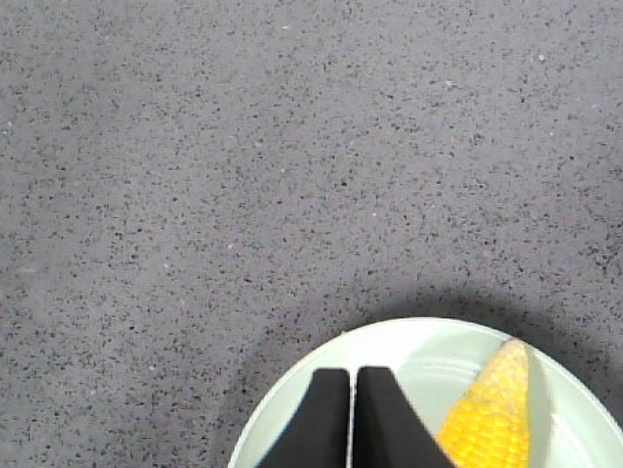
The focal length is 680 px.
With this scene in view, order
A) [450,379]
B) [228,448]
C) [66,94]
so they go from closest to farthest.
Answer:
1. [450,379]
2. [228,448]
3. [66,94]

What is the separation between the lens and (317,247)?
378 millimetres

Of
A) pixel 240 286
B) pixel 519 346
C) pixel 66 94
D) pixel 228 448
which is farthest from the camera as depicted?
pixel 66 94

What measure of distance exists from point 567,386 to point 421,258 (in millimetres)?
99

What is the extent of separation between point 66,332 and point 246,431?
0.140m

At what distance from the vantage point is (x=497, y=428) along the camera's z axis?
0.285 m

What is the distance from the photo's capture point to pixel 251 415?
359 mm

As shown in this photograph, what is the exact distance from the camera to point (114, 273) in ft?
1.341

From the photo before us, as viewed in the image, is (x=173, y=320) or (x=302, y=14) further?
(x=302, y=14)

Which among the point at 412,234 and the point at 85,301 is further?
the point at 85,301

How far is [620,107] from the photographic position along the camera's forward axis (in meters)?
0.357

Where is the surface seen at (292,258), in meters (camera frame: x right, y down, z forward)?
(-0.010, 0.014, 0.380)

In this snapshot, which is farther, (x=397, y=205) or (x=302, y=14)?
(x=302, y=14)

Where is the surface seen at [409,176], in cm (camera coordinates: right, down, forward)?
(5.5, -3.2, 37.7)

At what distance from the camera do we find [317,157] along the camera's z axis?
396mm

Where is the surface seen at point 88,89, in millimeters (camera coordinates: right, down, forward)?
(-145, -94, 458)

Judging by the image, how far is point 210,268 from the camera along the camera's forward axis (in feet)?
1.288

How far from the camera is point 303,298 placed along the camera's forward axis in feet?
1.217

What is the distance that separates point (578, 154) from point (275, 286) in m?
0.179

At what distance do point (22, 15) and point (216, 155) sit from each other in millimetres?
195

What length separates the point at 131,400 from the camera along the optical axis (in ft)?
1.249

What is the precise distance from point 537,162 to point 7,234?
323 millimetres

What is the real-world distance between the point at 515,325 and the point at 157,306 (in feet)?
0.655
